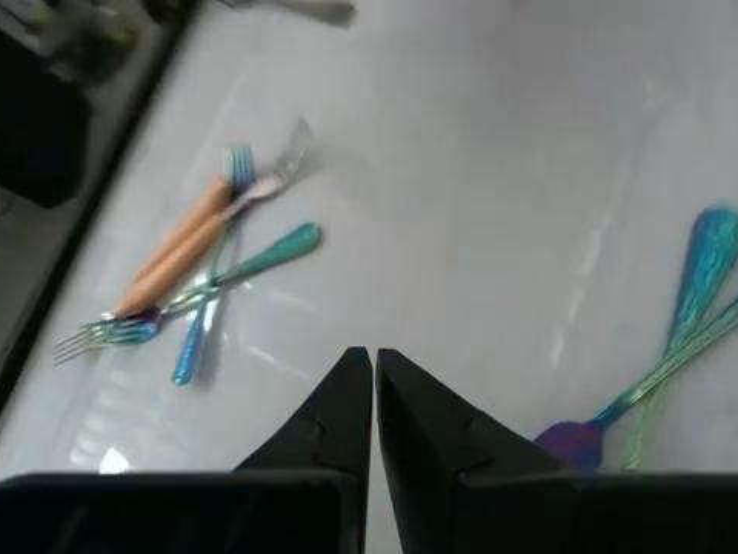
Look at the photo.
Depth of point 76,425 from the viewer?

About 358 millimetres.

What's the range from the camera to point 56,340?

About 410 millimetres.

Estimate depth: point 408,185.

About 298 millimetres.

Which is the far one, point 76,328 or point 79,40?

Point 79,40.

Can you tell me which is farther away, point 657,257 or point 172,307?

Point 172,307.

Let me check the distance from point 76,328 to point 172,307.

About 118 millimetres.

